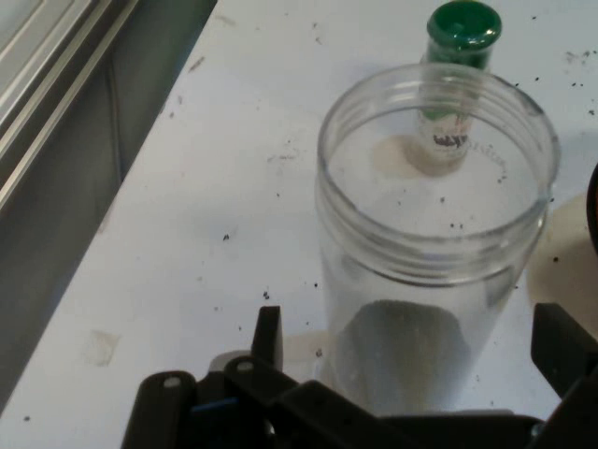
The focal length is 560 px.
What depth would a depth sensor at the camera report for the spice bottle at pixel column 456, row 57? (in centimetres) Answer in a sentence.
=> The depth of the spice bottle at pixel column 456, row 57 is 29.6 centimeters.
Does pixel column 159, row 389 appear closer to the camera than pixel column 46, row 94 in this picture? True or false?
=> true
Has pixel column 112, row 153 got more than 30 centimeters of space between it and the camera? True or false?
=> true
Find the distance between pixel column 308, row 148 and the camera. (in centimetres) Answer in a sentence.
=> The camera is separated from pixel column 308, row 148 by 39.1 centimeters.
So how far away from us is pixel column 282, row 286 in this picture? (in centimetres) Answer in a sentence.
=> By my estimate, pixel column 282, row 286 is 33.4 centimeters from the camera.
How far is pixel column 177, row 67 from me, looking through this camera? (in centimetres) Answer in a sentence.
=> Pixel column 177, row 67 appears at a camera distance of 87.5 centimeters.
Camera distance of pixel column 184, row 207? (in centimetres) Answer in a sentence.
=> From where the picture was taken, pixel column 184, row 207 is about 37.4 centimeters away.
